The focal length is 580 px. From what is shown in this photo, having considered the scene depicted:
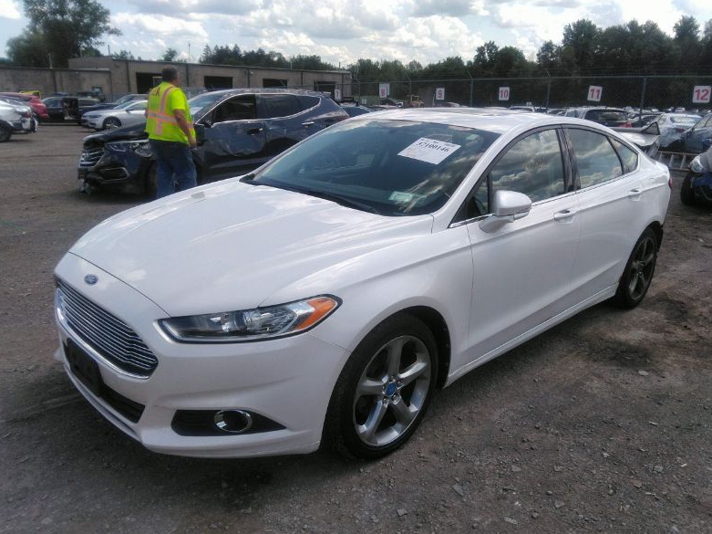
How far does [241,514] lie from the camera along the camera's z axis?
2.49m

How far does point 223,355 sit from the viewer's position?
90.3 inches

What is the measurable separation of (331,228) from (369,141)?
1.17 m

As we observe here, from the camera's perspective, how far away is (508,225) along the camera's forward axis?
327cm

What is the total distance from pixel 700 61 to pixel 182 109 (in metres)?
61.0

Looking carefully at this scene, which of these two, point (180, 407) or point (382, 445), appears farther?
point (382, 445)

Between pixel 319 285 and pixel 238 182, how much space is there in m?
1.73

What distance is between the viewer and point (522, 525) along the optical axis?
2.47 m

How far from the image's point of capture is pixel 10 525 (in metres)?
2.39

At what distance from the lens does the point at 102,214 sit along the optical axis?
813 cm

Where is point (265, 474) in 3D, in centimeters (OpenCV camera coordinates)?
(-43, 98, 275)

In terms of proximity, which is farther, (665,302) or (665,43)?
(665,43)

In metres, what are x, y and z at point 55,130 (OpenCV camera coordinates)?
(-13.72, -6.24, 26.80)

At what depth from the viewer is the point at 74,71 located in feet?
159

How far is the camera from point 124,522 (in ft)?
7.94

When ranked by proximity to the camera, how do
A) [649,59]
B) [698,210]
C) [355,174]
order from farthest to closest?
[649,59] → [698,210] → [355,174]

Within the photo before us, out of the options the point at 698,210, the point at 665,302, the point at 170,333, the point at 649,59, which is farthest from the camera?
the point at 649,59

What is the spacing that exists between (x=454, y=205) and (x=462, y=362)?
0.86 meters

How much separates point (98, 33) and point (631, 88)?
238 feet

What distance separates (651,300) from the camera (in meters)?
5.27

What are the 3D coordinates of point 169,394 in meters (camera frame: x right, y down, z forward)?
(-0.75, 0.51, 2.34)

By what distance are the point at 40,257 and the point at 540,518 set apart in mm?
5436
